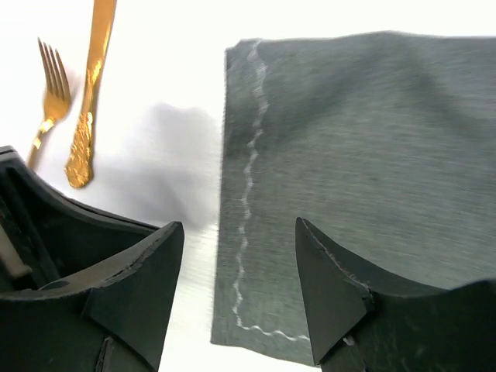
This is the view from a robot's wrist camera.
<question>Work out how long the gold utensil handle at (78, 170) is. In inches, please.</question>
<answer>2.4 inches</answer>
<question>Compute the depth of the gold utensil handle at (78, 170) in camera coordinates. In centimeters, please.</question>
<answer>26.8 centimeters</answer>
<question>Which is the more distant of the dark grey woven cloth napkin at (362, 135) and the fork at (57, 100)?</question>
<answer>the fork</answer>
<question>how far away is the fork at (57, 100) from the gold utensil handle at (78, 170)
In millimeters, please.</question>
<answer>63 millimeters</answer>
